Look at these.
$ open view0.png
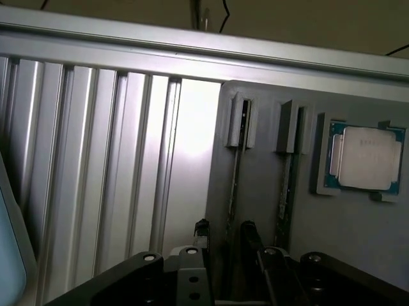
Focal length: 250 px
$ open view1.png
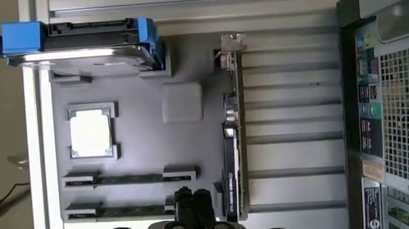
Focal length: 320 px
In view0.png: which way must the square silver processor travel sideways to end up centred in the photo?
Left
